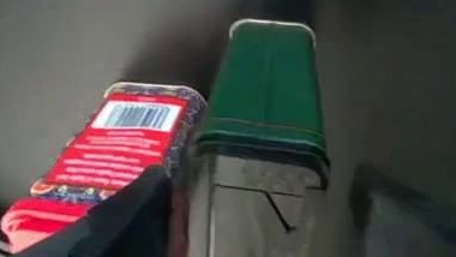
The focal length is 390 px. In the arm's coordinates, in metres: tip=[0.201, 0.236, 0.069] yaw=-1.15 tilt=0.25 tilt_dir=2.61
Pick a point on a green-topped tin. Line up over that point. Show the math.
Green-topped tin: at (263, 162)
Where the gripper would land: (259, 185)
Offset right in the image ≈ 0.002 m
Offset up in the image ≈ 0.019 m
Image right, in the arm's axes = (cos(yaw), sin(yaw)) = (cos(-1.15), sin(-1.15)) = (0.408, -0.913)
Image up, in the arm's axes = (-sin(yaw), cos(yaw)) = (0.913, 0.408)
Move = offset right * image right + offset up * image up = 0.002 * (0.408, -0.913) + 0.019 * (0.913, 0.408) = (0.018, 0.006) m
Goal = tip + move = (0.201, 0.236) + (0.018, 0.006) = (0.219, 0.242) m
Distance to move = sqrt(0.018^2 + 0.006^2) = 0.019 m
Lined up to begin with (within 0.02 m)? 0.019 < 0.02, so yes
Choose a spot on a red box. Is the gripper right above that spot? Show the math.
Red box: at (118, 143)
Where the gripper would land: (259, 185)
Offset right in the image ≈ -0.054 m
Offset up in the image ≈ -0.006 m, after correcting for the viewing angle (in raw pixels, the point is above the landing spot)
Image right, in the arm's axes = (cos(yaw), sin(yaw)) = (cos(-1.15), sin(-1.15)) = (0.408, -0.913)
Image up, in the arm's axes = (-sin(yaw), cos(yaw)) = (0.913, 0.408)
Move = offset right * image right + offset up * image up = -0.054 * (0.408, -0.913) + (-0.006) * (0.913, 0.408) = (-0.028, 0.047) m
Goal = tip + move = (0.201, 0.236) + (-0.028, 0.047) = (0.173, 0.283) m
Distance to move = sqrt((-0.028)^2 + 0.047^2) = 0.055 m
Lined up (within 0.02 m)? 0.055 >= 0.02, so no
